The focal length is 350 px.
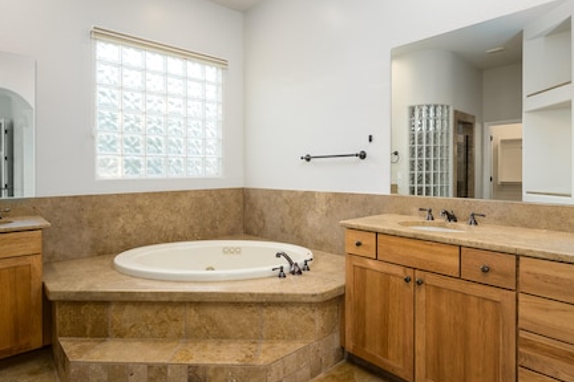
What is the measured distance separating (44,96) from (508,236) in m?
3.14

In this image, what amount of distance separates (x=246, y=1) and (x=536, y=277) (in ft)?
11.0

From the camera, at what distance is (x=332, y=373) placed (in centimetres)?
213

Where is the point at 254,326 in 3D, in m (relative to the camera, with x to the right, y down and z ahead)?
(-0.19, 0.78, 2.05)

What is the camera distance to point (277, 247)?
9.69 feet

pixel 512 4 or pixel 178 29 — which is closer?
pixel 512 4

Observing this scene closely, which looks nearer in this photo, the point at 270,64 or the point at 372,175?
the point at 372,175

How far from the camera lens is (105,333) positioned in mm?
2074

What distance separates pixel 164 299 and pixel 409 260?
4.54 ft

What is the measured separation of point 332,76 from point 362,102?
15.3 inches

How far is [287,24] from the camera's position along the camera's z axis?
3.18 metres

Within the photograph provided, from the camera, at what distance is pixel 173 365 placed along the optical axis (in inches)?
72.6

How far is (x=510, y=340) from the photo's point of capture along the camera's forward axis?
1.46m

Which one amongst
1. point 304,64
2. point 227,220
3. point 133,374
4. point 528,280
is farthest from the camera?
point 227,220

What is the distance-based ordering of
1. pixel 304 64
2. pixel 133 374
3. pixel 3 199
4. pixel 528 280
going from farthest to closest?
pixel 304 64 > pixel 3 199 > pixel 133 374 > pixel 528 280

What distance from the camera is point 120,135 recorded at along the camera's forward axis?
2.97 metres

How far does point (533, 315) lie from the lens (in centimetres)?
139

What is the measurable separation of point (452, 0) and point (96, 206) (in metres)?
2.98

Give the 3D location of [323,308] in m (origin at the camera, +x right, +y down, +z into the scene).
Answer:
(0.22, 0.69, 2.11)

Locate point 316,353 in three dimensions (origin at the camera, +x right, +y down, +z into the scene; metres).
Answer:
(0.18, 0.94, 2.08)

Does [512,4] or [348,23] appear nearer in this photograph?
[512,4]

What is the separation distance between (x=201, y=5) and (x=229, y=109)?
1.03m

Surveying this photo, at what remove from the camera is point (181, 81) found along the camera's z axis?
10.9ft
